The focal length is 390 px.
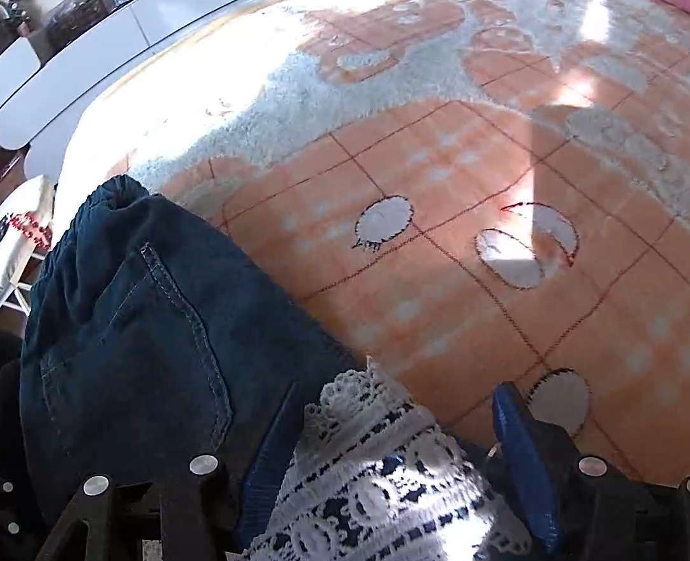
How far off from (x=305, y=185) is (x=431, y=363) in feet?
0.407

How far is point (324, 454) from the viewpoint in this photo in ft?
0.351

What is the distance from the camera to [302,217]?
200 millimetres

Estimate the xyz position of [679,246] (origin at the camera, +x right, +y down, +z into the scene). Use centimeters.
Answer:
(15.6, -1.8, 13.3)

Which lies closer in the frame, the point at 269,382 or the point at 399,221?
the point at 269,382

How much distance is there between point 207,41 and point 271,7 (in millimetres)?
106

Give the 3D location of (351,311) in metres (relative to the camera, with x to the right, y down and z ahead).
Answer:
(0.002, 0.013, 0.162)

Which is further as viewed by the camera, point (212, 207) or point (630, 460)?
point (212, 207)

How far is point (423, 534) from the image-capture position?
86 mm

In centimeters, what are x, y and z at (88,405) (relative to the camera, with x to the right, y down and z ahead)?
(-12.5, 5.7, 15.0)

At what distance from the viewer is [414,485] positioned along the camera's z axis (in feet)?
0.316

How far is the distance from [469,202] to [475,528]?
14.3 cm

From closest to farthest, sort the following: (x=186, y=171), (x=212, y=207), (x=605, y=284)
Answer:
1. (x=605, y=284)
2. (x=212, y=207)
3. (x=186, y=171)

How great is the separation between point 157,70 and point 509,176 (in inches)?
20.45

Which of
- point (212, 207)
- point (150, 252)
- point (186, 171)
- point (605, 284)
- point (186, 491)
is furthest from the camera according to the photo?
point (186, 171)

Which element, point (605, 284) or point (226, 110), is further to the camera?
point (226, 110)

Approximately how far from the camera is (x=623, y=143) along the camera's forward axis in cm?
17.5

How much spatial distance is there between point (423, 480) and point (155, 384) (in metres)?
0.116

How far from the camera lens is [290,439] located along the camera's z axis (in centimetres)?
10.3

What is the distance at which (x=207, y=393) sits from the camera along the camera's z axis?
0.138 meters

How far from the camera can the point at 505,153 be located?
0.191 m

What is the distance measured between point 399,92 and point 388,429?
0.734 feet

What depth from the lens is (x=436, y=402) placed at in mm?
133
